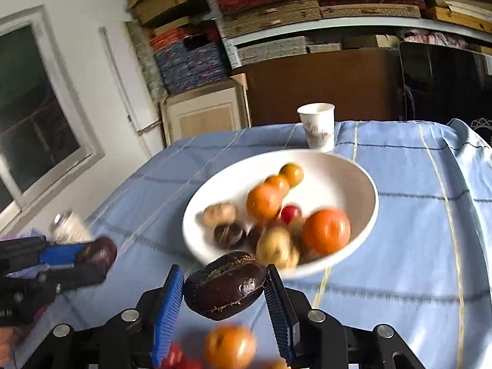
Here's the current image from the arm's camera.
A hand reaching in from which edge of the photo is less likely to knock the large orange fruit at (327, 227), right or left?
left
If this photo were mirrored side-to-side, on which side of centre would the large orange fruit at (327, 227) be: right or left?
left
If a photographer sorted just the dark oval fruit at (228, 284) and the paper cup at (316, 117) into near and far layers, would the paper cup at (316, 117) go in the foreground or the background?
the background
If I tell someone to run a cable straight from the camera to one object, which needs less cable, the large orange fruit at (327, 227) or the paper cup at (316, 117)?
the large orange fruit
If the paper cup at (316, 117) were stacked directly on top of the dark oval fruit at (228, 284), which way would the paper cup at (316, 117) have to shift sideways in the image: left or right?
left
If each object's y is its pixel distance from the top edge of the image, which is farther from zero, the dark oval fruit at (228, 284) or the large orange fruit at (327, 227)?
the dark oval fruit
